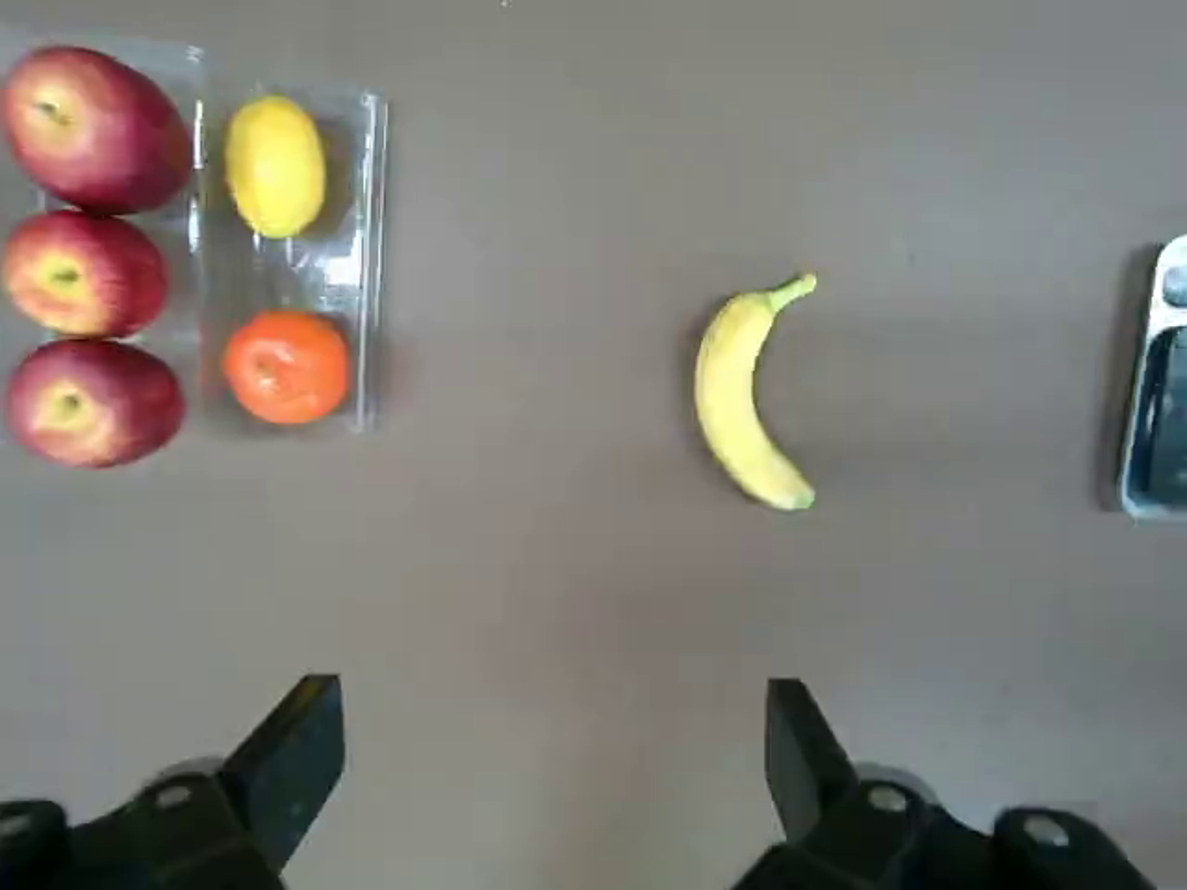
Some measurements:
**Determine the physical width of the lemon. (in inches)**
2.3

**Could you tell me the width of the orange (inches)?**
3.0

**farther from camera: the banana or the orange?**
banana

